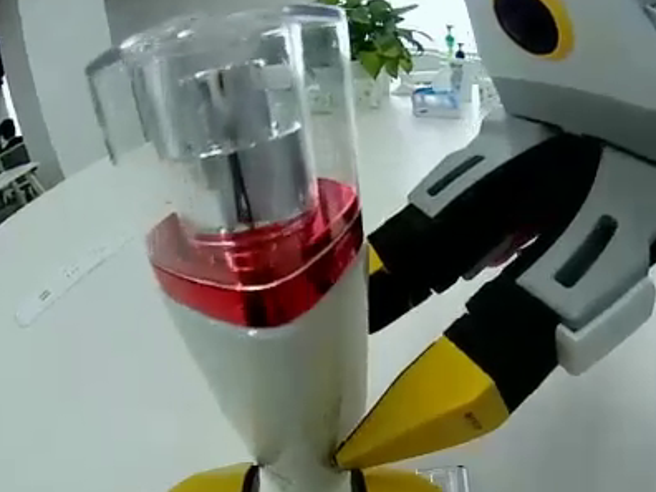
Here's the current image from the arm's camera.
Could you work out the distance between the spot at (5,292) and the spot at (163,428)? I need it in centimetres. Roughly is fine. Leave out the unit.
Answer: 35
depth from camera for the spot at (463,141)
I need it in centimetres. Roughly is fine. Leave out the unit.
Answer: 57
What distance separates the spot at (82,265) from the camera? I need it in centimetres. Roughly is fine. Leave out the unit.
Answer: 32
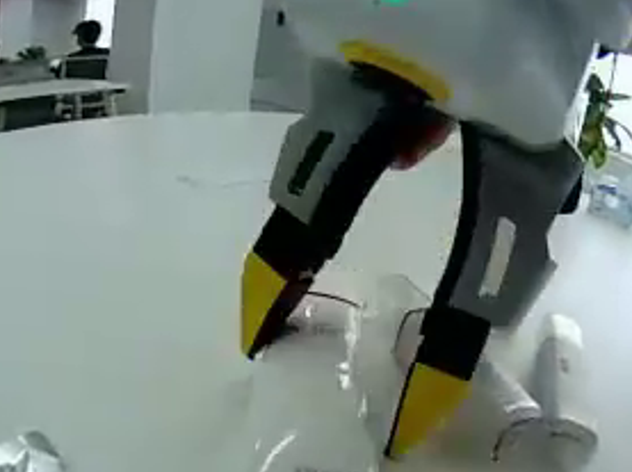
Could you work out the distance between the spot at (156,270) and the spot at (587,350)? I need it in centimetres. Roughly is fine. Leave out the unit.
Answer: 30
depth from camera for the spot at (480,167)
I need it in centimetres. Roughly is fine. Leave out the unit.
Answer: 15
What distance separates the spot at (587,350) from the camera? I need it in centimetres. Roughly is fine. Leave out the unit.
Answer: 30
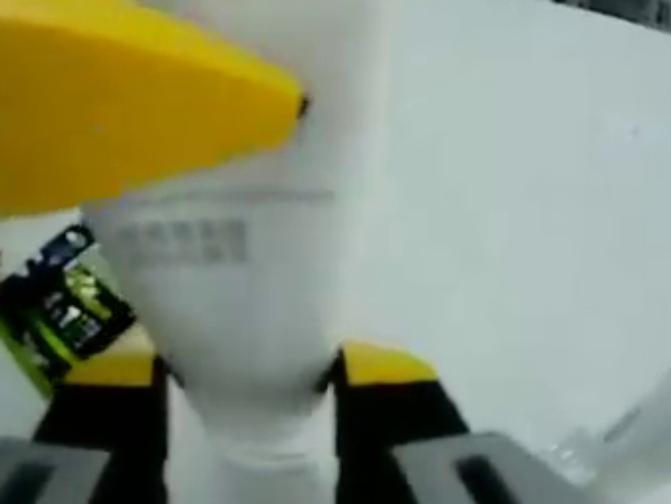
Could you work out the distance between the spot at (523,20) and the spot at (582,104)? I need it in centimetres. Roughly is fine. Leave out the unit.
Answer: 33
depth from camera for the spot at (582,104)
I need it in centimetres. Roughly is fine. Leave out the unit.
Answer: 39
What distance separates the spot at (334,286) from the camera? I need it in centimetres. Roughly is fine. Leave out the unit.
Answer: 8
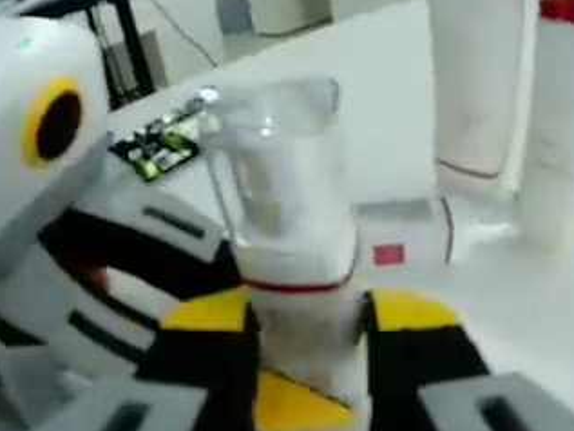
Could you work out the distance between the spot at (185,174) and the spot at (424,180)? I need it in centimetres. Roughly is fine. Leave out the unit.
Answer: 20
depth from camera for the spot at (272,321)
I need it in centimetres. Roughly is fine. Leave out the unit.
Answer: 10
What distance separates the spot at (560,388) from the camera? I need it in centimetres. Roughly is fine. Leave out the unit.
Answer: 11
